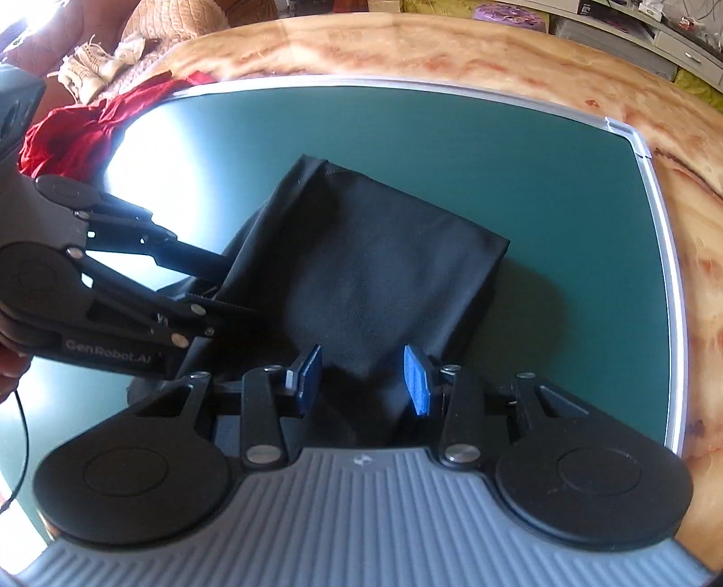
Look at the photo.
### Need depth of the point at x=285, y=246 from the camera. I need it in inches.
Its depth is about 7.4 inches.

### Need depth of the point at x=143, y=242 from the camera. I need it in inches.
Its depth is about 6.2 inches.

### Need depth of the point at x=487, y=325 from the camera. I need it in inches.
Its depth is about 7.1 inches.

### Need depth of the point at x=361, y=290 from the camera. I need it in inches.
Its depth is about 7.0 inches.

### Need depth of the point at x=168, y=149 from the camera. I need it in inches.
Its depth is about 11.8 inches.

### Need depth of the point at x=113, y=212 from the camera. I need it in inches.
Its depth is about 5.8 inches.

